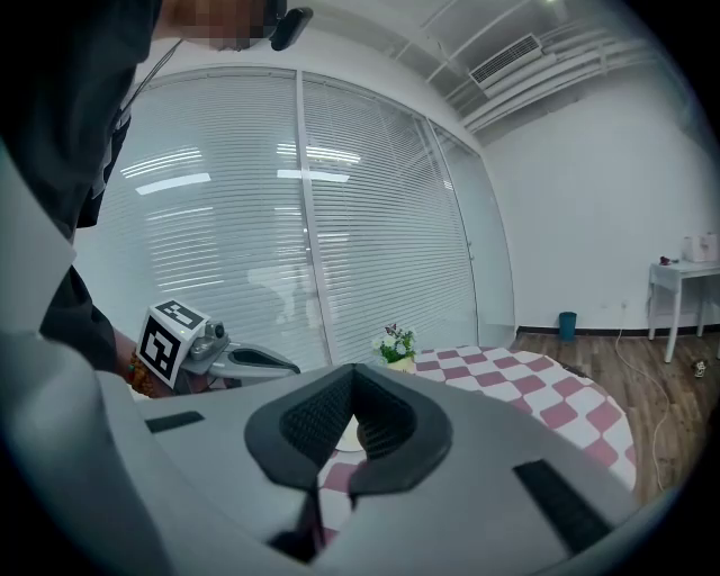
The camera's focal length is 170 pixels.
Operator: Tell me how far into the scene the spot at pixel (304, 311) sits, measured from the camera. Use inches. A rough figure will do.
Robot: About 23 in
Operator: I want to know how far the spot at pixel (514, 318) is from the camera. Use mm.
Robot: About 1611 mm
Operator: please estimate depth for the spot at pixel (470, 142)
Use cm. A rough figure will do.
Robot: About 149 cm
